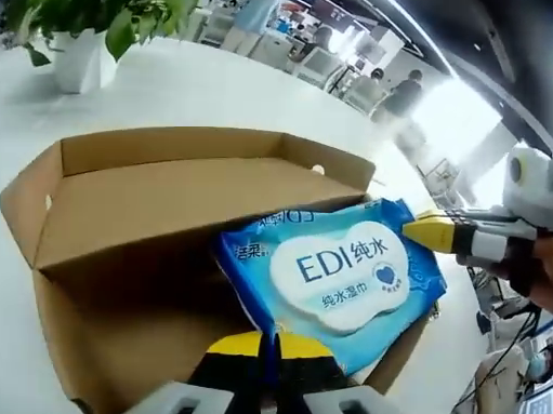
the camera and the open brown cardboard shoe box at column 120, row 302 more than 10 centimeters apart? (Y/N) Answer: Y.
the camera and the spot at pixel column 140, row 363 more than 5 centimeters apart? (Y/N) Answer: Y.
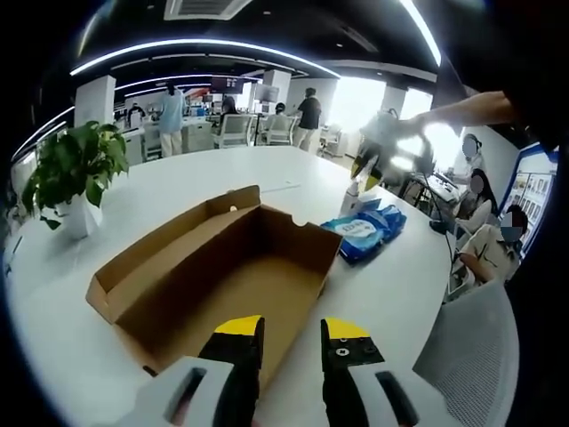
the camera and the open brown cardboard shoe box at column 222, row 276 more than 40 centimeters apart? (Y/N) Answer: N.
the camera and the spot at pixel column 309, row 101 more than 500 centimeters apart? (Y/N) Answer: N.
